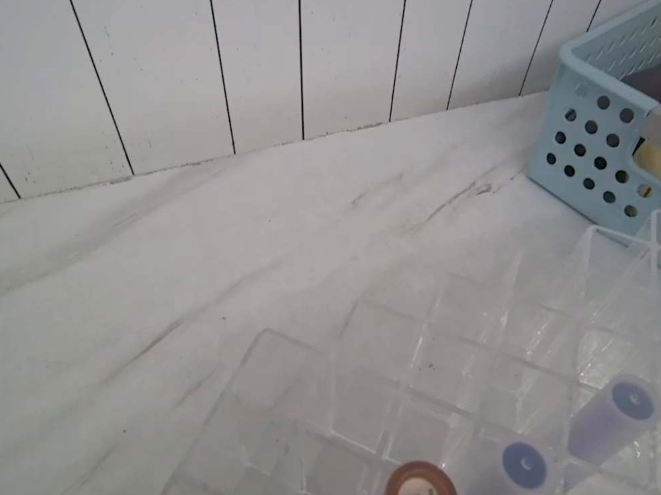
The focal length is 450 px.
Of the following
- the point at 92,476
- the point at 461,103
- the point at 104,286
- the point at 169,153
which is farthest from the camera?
the point at 461,103

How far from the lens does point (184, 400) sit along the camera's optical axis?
0.210 m

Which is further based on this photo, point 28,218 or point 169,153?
point 169,153

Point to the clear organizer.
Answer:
(277, 355)

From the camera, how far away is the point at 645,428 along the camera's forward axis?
0.447ft

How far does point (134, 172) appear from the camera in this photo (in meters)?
0.337

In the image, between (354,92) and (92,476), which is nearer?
(92,476)

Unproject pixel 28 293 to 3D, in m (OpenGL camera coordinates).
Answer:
(-0.168, -0.025, -0.249)

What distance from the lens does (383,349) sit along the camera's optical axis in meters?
0.231

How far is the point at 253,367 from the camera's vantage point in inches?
8.78

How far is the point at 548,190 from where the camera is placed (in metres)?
0.319

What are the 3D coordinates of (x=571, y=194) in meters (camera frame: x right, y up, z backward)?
(0.159, 0.031, -0.305)

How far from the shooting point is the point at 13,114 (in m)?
0.286

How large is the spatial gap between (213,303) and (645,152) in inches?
9.96

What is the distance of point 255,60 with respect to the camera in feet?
1.075

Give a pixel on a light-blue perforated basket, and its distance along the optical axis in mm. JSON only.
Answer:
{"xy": [588, 153], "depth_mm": 286}

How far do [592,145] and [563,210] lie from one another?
0.139ft

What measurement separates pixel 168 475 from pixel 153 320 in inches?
3.18

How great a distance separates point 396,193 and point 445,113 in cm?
10.6
